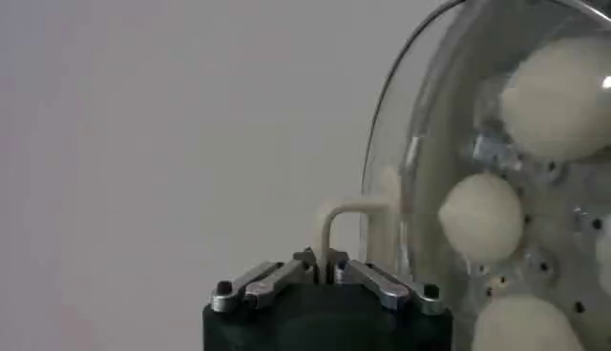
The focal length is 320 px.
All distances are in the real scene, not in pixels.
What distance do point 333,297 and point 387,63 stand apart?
0.41 metres

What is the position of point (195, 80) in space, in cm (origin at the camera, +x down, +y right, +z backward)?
(-13.8, -15.7, -45.5)

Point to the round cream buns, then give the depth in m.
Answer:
[479, 218], 0.251 m

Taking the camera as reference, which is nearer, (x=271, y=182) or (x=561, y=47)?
(x=561, y=47)

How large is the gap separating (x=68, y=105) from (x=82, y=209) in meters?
0.16

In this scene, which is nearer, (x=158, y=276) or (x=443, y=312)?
(x=443, y=312)

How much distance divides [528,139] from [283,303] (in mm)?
196

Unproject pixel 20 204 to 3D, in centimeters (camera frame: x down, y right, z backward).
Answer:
(4.5, -44.6, -49.3)

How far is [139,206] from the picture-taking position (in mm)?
495

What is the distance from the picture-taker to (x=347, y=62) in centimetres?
45.8

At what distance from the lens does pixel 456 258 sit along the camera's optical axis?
0.974 feet

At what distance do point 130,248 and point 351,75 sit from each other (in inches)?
17.46

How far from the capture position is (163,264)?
1.689ft

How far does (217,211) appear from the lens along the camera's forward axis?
497 mm

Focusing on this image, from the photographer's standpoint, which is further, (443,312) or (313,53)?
(313,53)

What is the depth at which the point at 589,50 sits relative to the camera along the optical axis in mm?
182

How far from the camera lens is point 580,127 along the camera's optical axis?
0.611ft

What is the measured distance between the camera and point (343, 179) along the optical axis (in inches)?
19.56
